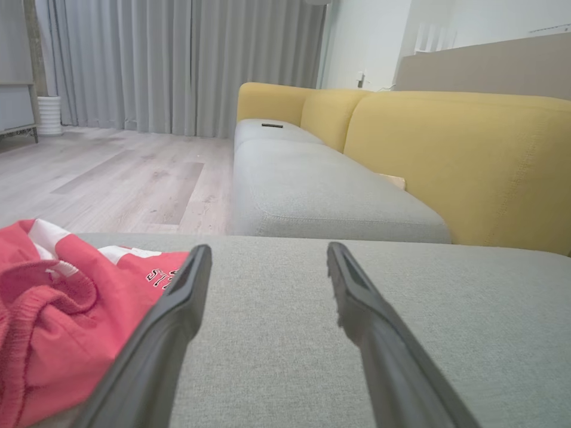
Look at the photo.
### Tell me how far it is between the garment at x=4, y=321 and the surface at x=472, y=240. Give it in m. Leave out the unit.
0.94

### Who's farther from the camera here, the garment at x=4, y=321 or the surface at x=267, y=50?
surface at x=267, y=50

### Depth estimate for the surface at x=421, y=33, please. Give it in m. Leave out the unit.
1.79

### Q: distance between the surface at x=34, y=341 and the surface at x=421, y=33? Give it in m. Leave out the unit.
2.22

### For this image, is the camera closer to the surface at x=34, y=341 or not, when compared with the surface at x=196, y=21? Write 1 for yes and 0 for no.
1

